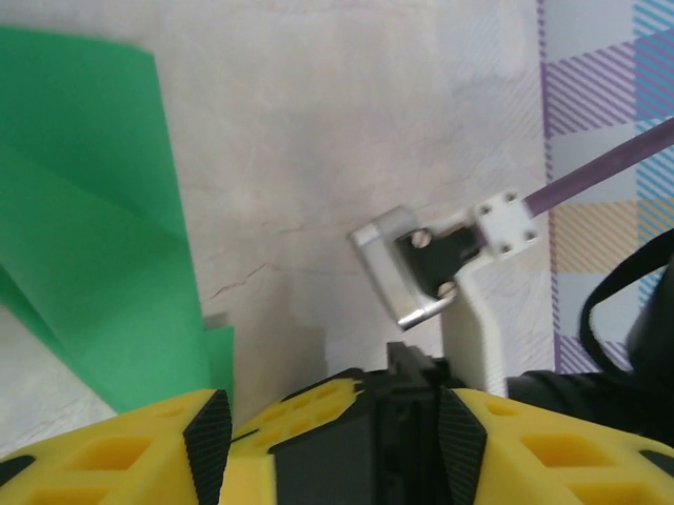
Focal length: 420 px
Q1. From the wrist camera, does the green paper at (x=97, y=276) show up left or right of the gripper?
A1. left

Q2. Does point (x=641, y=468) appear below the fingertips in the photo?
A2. yes

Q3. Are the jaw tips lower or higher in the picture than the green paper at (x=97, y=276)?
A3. lower

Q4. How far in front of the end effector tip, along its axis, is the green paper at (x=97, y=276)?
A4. 4.7 cm

